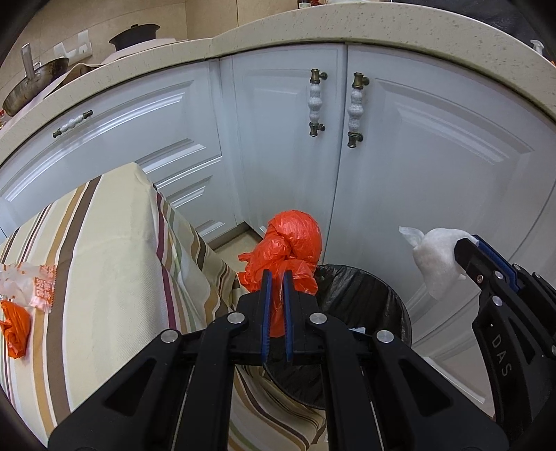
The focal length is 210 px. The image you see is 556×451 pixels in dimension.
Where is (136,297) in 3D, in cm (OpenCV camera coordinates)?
(-10.4, 5.3, 12.5)

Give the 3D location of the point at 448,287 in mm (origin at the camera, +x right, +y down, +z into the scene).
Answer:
(127, 47, 118)

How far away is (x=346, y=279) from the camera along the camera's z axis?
39.3 centimetres

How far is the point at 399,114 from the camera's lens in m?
0.232

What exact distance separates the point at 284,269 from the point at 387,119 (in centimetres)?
26.3

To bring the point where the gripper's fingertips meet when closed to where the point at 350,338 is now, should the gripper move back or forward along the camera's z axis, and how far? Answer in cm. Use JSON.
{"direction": "back", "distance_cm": 6.7}

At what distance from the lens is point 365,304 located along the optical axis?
1.272 ft

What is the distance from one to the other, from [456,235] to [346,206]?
0.966 feet

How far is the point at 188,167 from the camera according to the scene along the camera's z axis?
59.5 cm

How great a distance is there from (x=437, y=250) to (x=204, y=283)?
0.945 ft

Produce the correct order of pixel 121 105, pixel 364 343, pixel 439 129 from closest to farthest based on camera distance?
pixel 364 343 → pixel 439 129 → pixel 121 105

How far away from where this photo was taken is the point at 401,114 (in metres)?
0.228

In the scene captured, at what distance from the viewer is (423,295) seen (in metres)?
0.333

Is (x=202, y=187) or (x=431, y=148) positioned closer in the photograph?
(x=431, y=148)

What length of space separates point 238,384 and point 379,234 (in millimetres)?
341

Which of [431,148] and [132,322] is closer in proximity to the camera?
[132,322]

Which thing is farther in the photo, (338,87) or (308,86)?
(308,86)

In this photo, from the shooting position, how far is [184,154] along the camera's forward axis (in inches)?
22.12

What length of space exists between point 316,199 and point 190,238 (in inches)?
10.76

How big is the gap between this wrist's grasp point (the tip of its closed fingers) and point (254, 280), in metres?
0.015

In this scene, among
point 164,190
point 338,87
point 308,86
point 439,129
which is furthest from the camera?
point 164,190

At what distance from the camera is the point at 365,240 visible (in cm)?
40.5

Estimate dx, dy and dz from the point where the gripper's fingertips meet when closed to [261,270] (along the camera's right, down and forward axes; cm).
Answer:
(-1.1, -0.6, 0.0)

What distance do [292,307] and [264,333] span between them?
0.059 ft

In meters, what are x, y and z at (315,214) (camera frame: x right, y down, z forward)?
(0.085, -0.024, 0.494)

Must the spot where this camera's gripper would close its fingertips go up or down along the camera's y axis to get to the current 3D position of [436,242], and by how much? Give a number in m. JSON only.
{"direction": "up", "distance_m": 0.022}

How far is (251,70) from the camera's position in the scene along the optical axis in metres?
0.396
